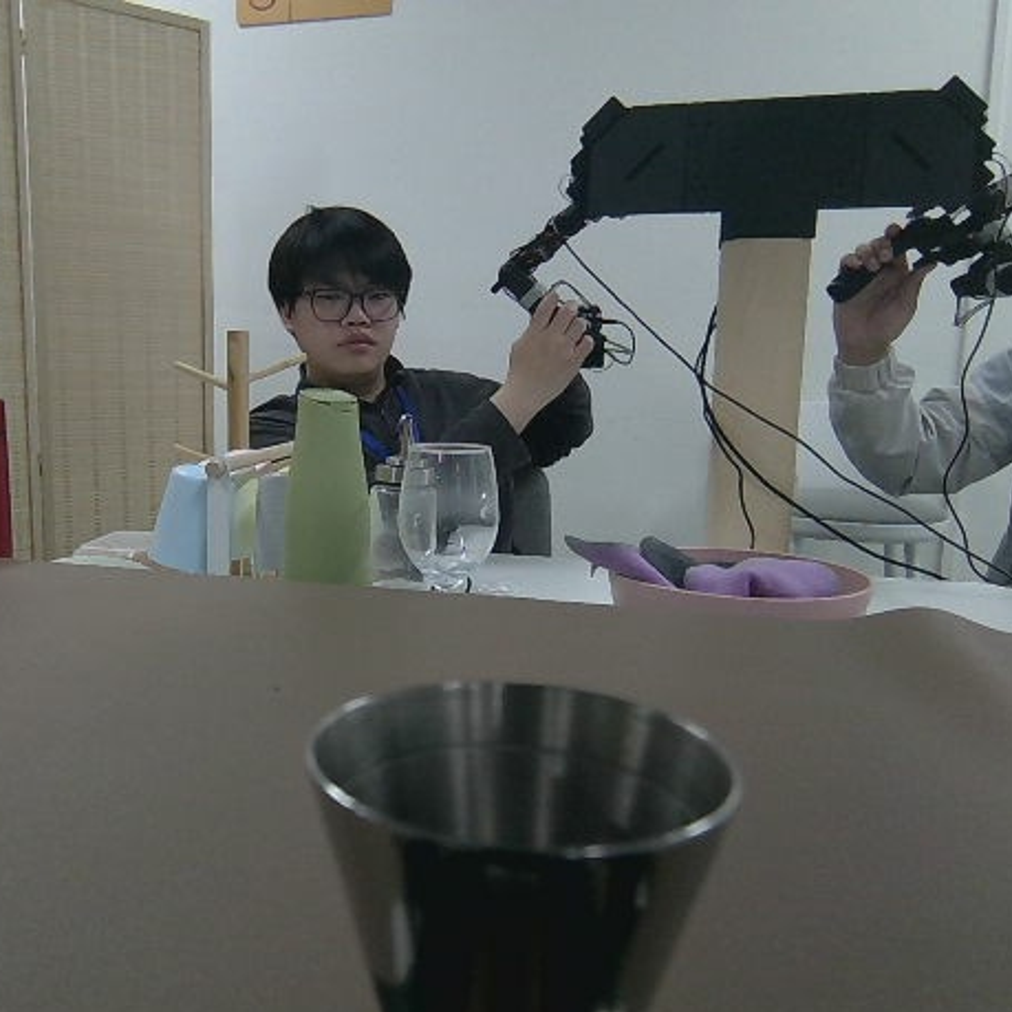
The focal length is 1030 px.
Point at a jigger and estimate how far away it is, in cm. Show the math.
Location: (514, 931)
Opposite edges: (340, 870), (706, 870)
Size in pixels = 706 − 340 = 366 px
Real size ≈ 3.7 cm
Depth = focal length × real size ÷ size in pixels = 1030 × 3.7 ÷ 366 = 10.4 cm
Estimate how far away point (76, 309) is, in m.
1.996
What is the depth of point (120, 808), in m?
0.368
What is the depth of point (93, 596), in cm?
68.0
